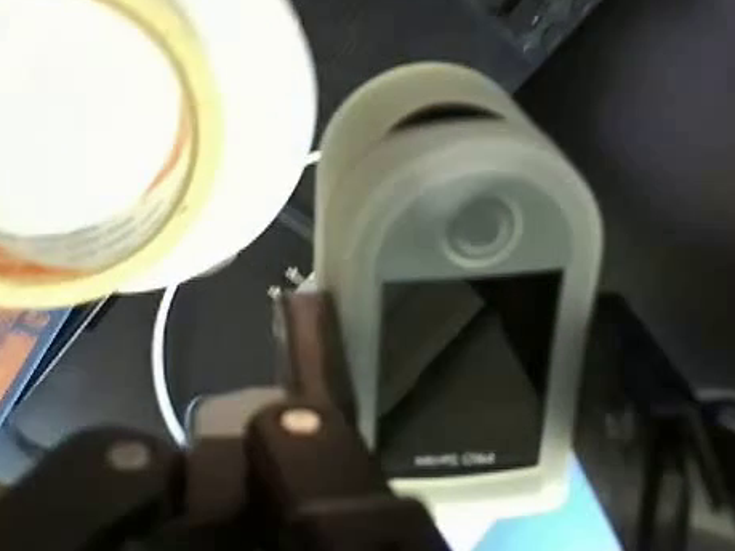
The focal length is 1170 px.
(1) Is it more than 4.5 inches from the camera to the point at (588, 428)? (Y/N)
Solution: Y
(2) Could you figure out which of the point at (434, 463) and the point at (692, 228) is farther away?
Solution: point at (692, 228)
(3) Tell me how far into the scene the point at (333, 521) sits, measured from the camera. Measure in inches. Leave out the unit.
Solution: 4.1
(4) What is the distance between the camera and the point at (473, 311) (inches)? Leave out the unit.
Solution: 6.4
